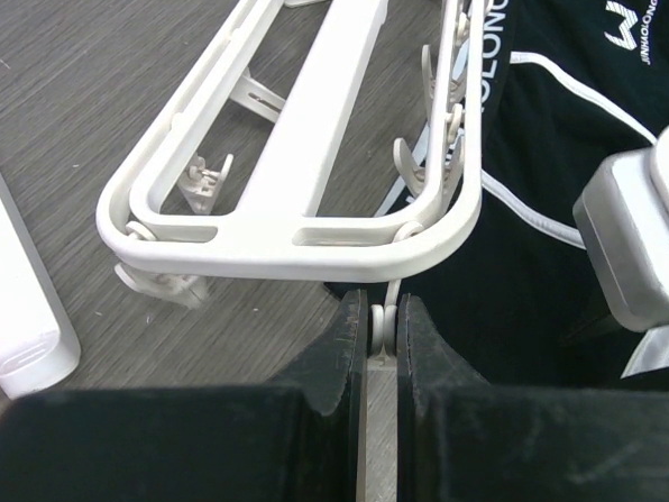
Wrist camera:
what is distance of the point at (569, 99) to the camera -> approx. 312 mm
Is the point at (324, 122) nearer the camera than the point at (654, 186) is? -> no
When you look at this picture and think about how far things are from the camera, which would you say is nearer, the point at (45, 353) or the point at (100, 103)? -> the point at (45, 353)
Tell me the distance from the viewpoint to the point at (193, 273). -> approx. 156 mm
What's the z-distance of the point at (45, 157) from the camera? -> approx. 288 mm
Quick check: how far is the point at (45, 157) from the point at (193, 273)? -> approx. 187 mm
